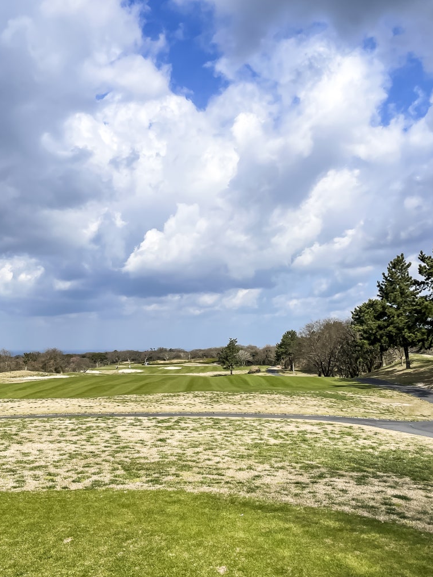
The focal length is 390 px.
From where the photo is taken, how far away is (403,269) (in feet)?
265

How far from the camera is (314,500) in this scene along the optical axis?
12264 mm

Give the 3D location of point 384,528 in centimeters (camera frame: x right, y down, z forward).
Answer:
(418, 604, 1013)

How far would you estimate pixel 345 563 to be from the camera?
8195 millimetres

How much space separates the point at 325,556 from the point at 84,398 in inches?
1543

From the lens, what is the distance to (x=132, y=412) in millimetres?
33584

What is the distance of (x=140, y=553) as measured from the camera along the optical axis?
8.46 m

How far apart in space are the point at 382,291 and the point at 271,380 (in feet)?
122

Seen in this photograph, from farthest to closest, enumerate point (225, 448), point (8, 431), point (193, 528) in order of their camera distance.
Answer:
point (8, 431) > point (225, 448) > point (193, 528)

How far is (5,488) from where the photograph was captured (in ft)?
42.1

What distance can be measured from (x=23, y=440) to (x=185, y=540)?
16.3 metres

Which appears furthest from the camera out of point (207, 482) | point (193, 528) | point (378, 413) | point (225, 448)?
point (378, 413)

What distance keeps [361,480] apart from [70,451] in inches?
512

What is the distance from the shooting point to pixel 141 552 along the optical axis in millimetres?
8523

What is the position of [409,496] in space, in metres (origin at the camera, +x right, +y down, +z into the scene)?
(6.23, 6.78, 13.17)

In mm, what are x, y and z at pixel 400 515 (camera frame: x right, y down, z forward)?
(5116, 6349, 11306)

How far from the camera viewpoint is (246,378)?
5996 centimetres

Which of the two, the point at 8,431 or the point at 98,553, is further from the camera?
the point at 8,431

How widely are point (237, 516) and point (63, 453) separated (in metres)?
11.2

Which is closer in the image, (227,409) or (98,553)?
(98,553)

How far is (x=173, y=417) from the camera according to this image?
30.1m

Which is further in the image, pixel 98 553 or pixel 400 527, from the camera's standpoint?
pixel 400 527

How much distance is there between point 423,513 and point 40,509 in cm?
1092
